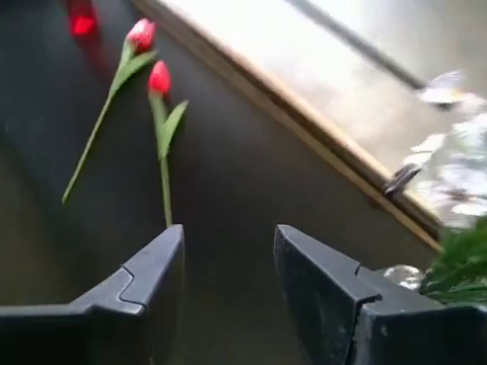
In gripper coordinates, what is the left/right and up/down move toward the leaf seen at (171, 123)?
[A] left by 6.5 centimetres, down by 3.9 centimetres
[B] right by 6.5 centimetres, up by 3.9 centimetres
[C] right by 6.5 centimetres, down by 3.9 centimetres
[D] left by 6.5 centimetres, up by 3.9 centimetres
A
